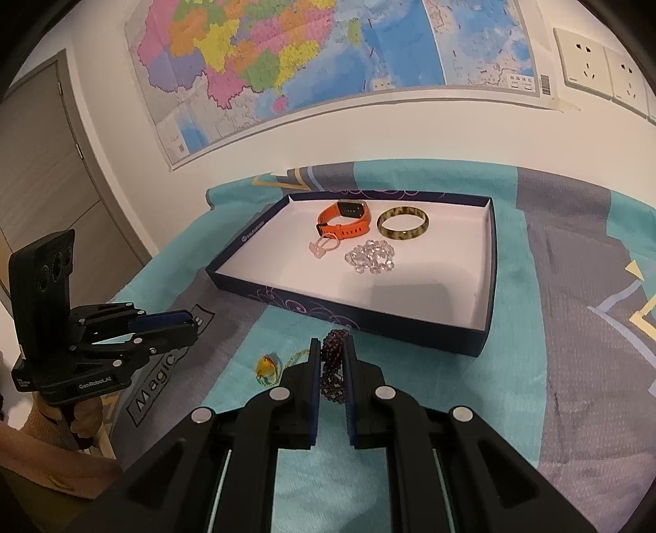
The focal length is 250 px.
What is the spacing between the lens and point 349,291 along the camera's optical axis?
232mm

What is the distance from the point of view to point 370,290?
0.225m

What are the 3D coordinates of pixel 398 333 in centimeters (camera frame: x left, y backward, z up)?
(-4.9, -17.3, -3.6)

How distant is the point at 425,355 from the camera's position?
165 mm

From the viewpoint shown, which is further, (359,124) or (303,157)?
(303,157)

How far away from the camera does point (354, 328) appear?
19.8cm

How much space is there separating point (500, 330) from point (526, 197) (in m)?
0.233

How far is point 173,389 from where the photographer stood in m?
0.199

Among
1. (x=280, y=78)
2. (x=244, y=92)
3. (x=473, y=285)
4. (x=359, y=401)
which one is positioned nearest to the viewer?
(x=359, y=401)

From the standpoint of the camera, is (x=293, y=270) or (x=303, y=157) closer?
(x=293, y=270)

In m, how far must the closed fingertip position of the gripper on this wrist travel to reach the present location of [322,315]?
0.081

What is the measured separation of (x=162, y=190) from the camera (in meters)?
0.756

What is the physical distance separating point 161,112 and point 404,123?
0.665 m

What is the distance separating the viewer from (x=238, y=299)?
27.2 centimetres

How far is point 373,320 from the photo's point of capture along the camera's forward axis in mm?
176

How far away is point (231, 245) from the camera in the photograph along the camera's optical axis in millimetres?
311

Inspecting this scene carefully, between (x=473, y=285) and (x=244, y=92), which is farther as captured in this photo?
(x=244, y=92)

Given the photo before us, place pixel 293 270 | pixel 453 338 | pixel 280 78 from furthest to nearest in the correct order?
pixel 280 78
pixel 293 270
pixel 453 338

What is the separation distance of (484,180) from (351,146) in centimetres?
21.4

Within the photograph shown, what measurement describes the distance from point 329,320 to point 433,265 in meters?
0.112

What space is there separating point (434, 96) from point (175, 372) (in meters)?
0.463

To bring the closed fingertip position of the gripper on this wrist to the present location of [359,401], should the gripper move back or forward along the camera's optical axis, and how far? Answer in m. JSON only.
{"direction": "back", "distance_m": 0.052}

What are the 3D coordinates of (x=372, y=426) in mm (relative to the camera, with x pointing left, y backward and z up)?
(-13, -68, -44)

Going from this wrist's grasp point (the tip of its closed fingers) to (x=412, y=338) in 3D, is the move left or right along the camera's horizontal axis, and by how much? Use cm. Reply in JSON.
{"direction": "right", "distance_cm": 5.8}

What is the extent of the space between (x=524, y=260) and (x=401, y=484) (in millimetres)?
240

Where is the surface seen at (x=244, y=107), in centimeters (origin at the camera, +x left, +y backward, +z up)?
(16.7, -38.8, 34.8)

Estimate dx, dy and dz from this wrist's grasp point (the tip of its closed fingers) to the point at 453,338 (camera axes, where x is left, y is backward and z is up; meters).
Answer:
(-0.080, -0.018, 0.000)
